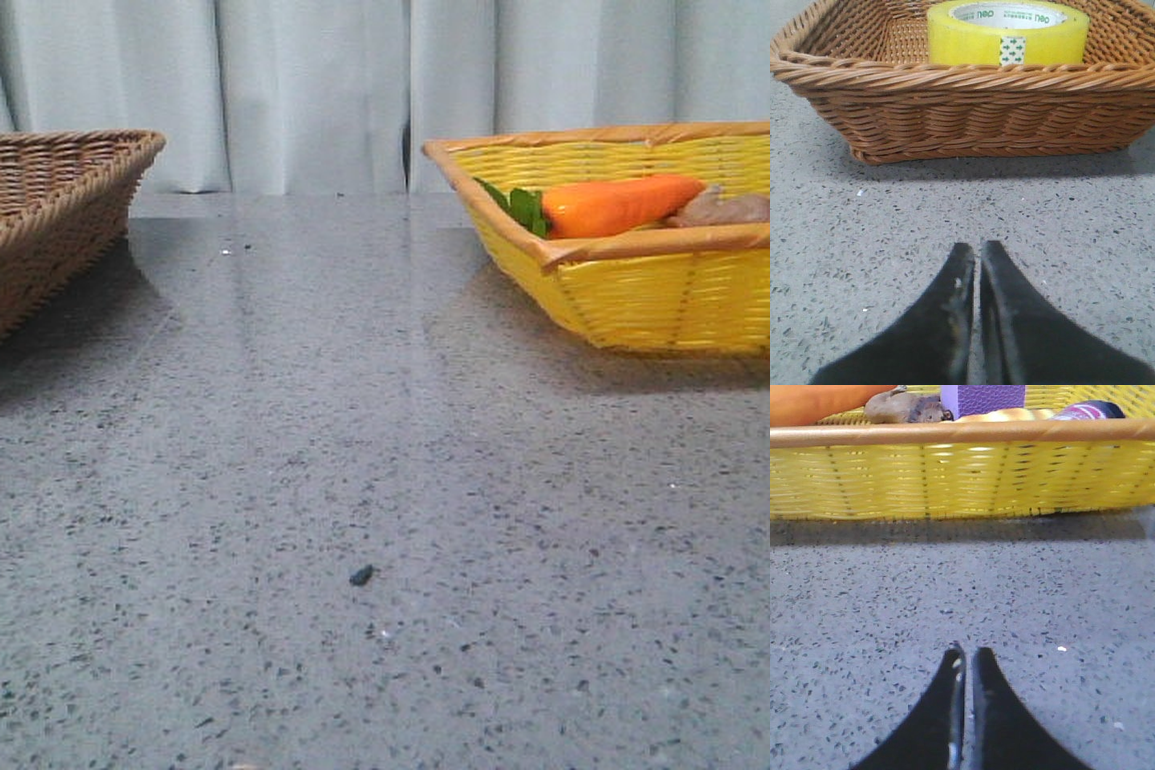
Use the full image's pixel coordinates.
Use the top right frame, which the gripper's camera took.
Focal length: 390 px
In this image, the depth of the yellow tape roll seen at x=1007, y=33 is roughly 23.0 cm.
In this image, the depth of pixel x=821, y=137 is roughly 26.2 cm.
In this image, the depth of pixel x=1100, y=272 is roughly 17.4 cm.
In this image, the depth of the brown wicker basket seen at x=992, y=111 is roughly 20.0 cm.
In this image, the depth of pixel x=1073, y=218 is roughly 20.2 cm.
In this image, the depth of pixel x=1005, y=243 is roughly 18.7 cm.
